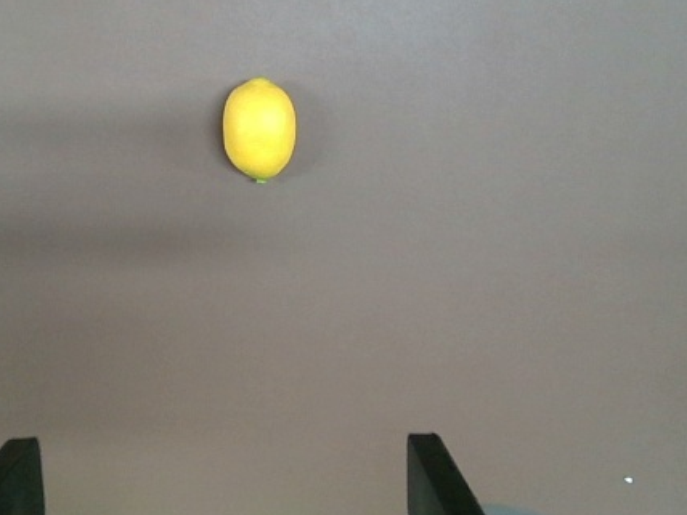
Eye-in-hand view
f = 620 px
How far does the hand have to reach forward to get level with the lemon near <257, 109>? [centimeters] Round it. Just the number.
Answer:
35
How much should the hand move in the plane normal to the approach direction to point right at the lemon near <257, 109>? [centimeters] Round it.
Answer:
right by 1, up by 11
